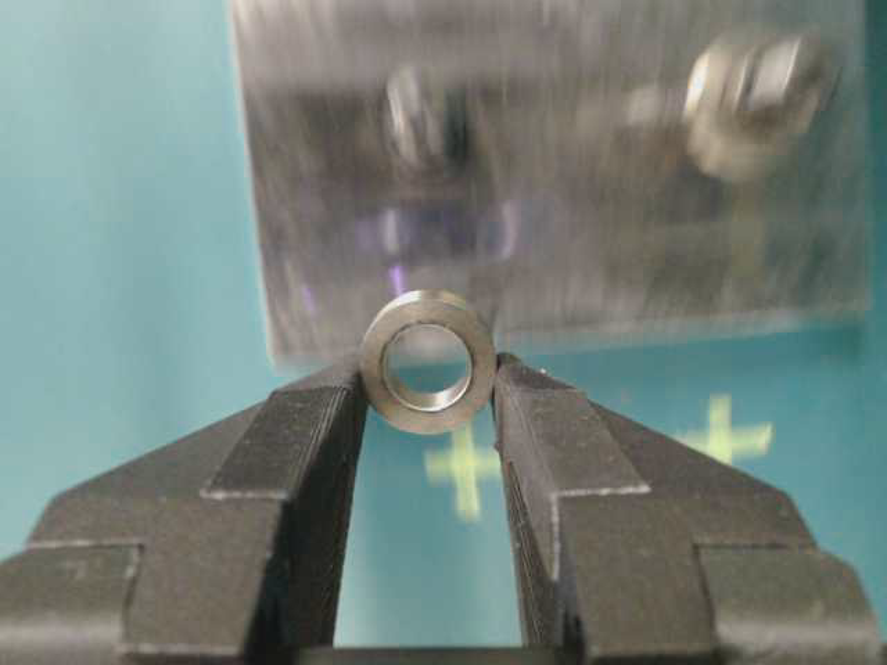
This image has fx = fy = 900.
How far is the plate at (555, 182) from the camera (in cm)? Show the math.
True span: about 15.0 cm
Edges: (253, 183), (864, 177)
Apparent span = sqrt((864 - 253)^2 + (183 - 177)^2) = 611 px
Distance from the camera = focal length * true span / apparent span = 900 * 15.0 / 611 = 22.1 cm
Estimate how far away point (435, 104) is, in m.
0.22
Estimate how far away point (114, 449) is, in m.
0.26
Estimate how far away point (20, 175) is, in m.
0.25
